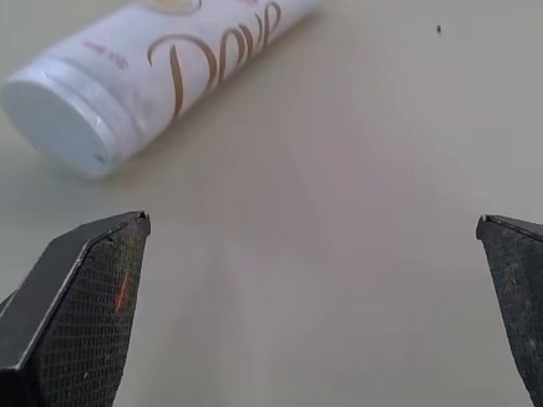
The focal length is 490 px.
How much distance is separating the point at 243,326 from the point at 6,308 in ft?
0.23

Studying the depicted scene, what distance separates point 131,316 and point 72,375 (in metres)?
0.03

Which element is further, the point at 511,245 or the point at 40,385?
the point at 511,245

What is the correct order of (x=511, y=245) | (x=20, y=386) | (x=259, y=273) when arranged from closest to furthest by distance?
(x=20, y=386), (x=511, y=245), (x=259, y=273)

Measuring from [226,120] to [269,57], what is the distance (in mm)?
48

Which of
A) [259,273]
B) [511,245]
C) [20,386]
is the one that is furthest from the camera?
[259,273]

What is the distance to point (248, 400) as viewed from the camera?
4.42 inches

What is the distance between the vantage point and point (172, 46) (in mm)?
162

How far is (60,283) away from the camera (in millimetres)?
66

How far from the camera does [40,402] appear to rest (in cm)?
5.7

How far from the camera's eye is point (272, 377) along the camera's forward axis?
0.12m

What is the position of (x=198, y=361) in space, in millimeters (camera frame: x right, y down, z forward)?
(-17, 37, 114)

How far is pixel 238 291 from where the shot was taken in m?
0.13

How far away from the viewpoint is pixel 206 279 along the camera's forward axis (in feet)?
0.43

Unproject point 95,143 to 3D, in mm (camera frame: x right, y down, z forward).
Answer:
(-49, -17, 137)

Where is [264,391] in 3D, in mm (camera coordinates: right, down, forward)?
(-2, 44, 115)

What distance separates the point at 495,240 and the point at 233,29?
128 mm

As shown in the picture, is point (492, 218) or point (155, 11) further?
point (155, 11)

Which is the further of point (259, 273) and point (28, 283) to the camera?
point (259, 273)

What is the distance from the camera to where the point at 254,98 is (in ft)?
0.64

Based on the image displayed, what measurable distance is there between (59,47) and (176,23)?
43mm

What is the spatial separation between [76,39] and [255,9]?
0.254ft

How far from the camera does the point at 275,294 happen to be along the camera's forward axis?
0.435 ft
